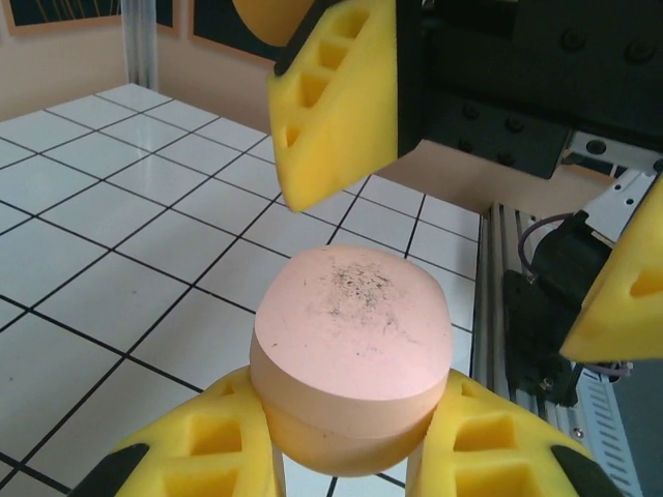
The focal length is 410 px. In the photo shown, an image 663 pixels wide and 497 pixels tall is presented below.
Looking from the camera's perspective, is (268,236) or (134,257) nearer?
(134,257)

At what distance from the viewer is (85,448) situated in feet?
0.94

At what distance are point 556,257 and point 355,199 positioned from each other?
30.9 centimetres

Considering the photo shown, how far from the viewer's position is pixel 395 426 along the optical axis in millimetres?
67

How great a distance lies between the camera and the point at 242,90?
2.566 ft

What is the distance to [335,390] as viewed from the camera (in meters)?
0.07

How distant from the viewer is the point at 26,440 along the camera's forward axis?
0.925ft

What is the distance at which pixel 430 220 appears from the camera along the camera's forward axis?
2.111 feet

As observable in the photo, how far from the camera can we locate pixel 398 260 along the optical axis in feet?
0.33

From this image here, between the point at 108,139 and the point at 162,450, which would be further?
the point at 108,139

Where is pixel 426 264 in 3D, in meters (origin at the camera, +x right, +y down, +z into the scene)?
(0.130, 0.018, 0.549)

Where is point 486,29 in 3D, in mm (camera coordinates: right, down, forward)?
(53, -75, 137)

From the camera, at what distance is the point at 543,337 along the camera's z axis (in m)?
0.45

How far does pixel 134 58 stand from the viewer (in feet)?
2.57

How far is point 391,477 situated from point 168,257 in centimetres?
31.1

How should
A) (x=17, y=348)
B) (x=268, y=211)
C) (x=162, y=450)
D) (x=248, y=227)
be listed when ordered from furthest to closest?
(x=268, y=211) > (x=248, y=227) > (x=17, y=348) > (x=162, y=450)

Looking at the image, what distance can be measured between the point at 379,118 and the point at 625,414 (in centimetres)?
46.8

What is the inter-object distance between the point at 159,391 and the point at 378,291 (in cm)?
30.5

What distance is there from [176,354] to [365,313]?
325 mm

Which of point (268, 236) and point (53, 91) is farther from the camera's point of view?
point (53, 91)

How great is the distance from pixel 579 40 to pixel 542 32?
0.01 m

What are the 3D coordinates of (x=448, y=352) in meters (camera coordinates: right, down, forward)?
(0.022, 0.019, 0.076)

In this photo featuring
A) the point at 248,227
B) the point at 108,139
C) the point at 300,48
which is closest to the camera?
the point at 300,48
